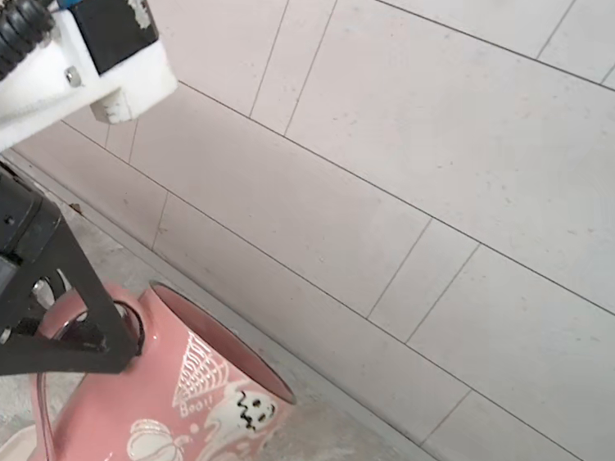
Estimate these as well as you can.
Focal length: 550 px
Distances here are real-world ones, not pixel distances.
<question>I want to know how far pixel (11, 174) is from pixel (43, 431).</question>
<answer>11.7 centimeters or so.</answer>
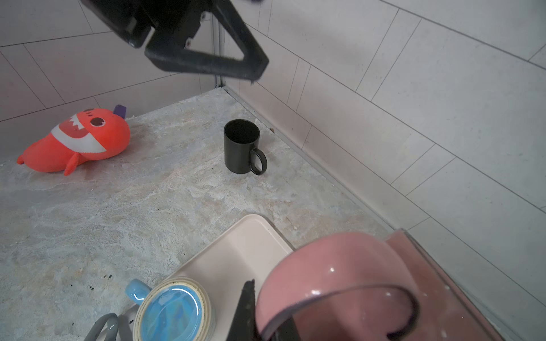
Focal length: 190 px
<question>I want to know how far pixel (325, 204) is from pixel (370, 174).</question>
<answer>12.6 centimeters or so.</answer>
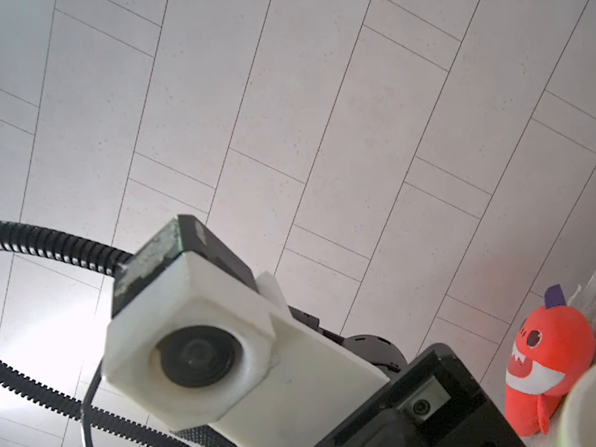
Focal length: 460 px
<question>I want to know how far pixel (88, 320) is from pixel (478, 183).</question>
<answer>65.3 centimeters or so.</answer>
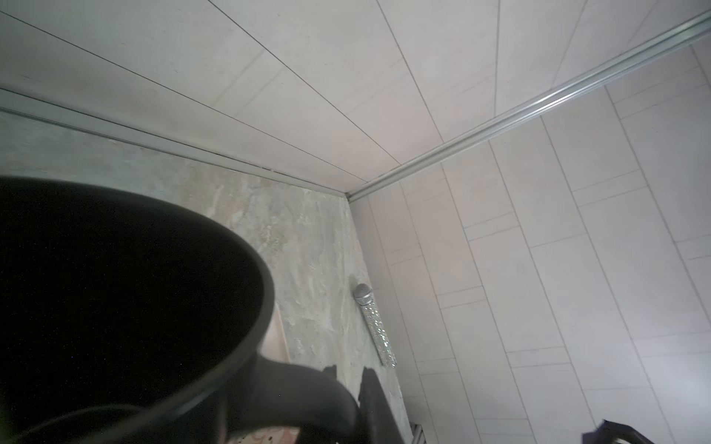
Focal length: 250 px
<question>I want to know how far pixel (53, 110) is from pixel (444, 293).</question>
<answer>81.9 centimeters or so.</answer>
